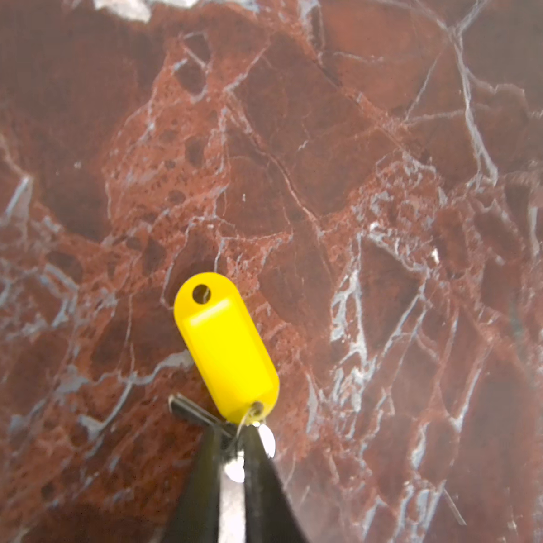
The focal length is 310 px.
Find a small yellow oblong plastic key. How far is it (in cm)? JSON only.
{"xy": [225, 347], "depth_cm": 9.7}
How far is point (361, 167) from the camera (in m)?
0.136
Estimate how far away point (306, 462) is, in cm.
11.2
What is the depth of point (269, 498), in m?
0.066
